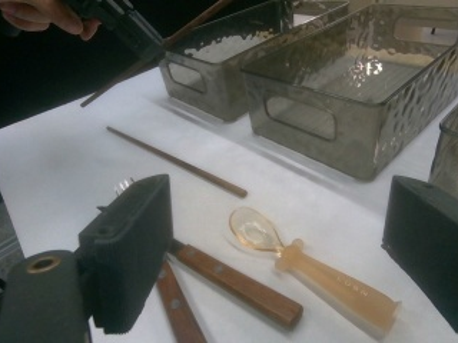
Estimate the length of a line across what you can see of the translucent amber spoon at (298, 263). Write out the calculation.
Actual span ≈ 13.7 cm
Edges: (229, 219), (392, 323)
Span in pixels = √((392 - 229)² + (323 - 219)²) = 193 px
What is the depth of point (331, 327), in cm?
18.3
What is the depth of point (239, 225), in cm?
25.5
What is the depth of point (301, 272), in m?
0.206
